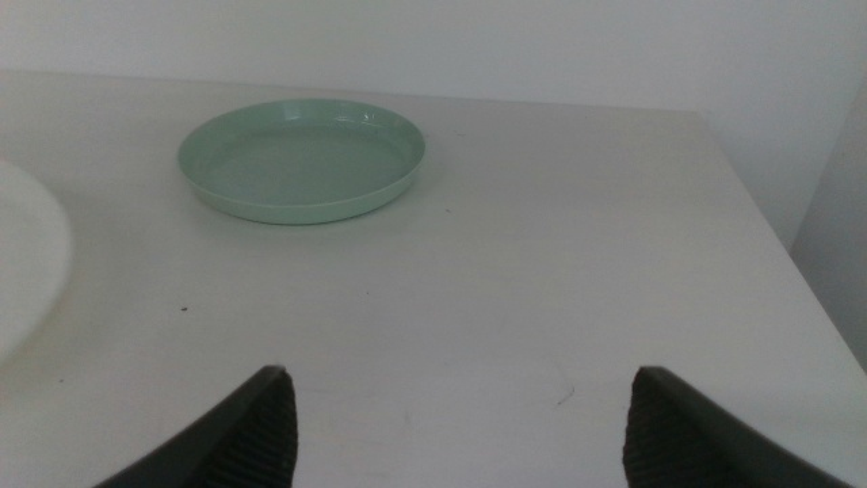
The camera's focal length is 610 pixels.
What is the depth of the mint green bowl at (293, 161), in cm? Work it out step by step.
Physical size ≈ 17.6 cm
Edge pixels: (179, 161), (419, 161)
Size in pixels = 419 - 179 = 240 px
Depth = focal length · physical size / size in pixels = 610 · 17.6 / 240 = 44.7 cm
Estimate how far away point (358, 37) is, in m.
0.588
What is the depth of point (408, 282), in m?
0.371
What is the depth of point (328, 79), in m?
0.614
